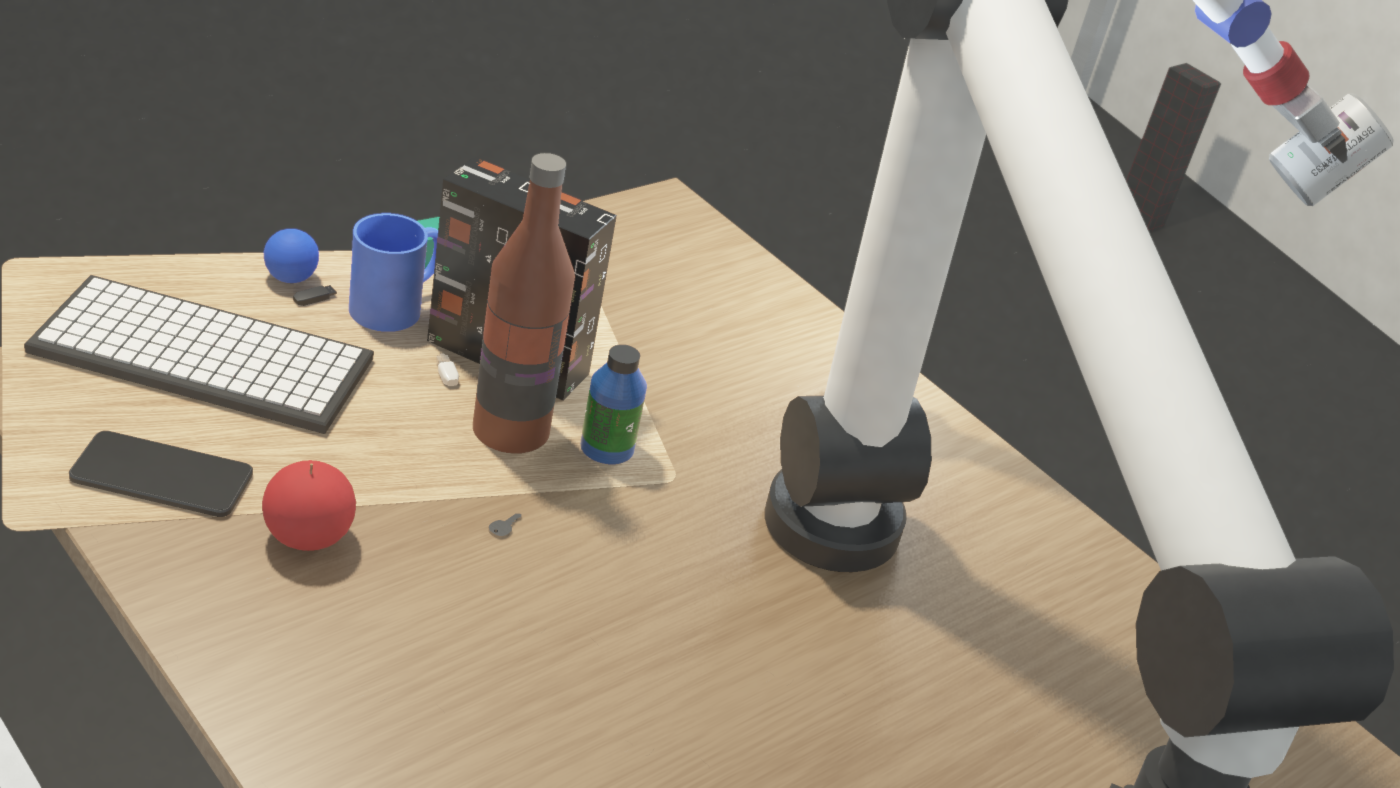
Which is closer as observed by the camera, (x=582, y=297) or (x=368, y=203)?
(x=582, y=297)

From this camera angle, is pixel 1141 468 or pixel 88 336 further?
pixel 88 336

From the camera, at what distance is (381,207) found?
11.737ft

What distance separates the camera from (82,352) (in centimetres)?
160.9

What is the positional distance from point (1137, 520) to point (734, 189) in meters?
1.255

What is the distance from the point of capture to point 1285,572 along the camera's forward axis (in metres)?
0.997

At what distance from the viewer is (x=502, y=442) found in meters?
1.618

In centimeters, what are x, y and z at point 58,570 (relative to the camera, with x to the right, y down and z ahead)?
(-98.8, 27.2, 260.4)

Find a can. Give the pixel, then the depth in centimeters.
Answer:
[1320,164], 181.7 centimeters

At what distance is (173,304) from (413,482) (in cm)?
33.4

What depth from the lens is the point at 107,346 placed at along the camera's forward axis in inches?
63.71

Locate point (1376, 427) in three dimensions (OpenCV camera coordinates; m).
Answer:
(1.434, 0.071, 3.585)

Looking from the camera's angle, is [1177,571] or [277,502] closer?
[1177,571]

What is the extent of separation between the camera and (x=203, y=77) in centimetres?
387.8

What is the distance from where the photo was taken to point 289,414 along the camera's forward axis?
1.593m

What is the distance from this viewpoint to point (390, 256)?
5.538 ft

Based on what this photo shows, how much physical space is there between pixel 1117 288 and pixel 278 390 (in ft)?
2.775

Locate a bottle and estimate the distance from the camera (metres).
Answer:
[526,322], 1.533 metres

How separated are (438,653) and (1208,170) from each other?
336.6cm
